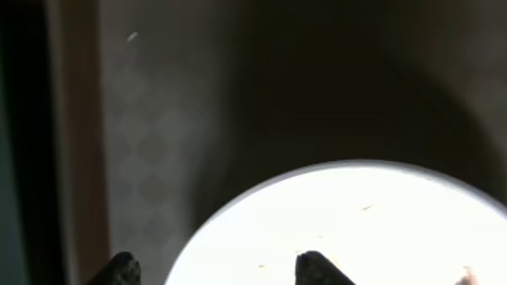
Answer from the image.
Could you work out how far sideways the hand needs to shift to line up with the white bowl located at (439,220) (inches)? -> right by 3.1
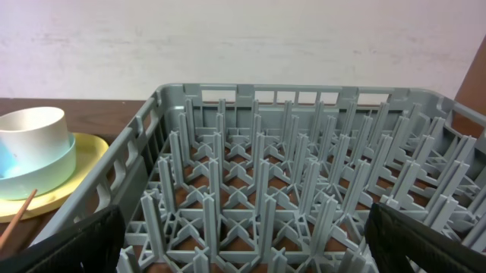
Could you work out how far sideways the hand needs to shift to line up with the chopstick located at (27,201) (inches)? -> left by 9.7
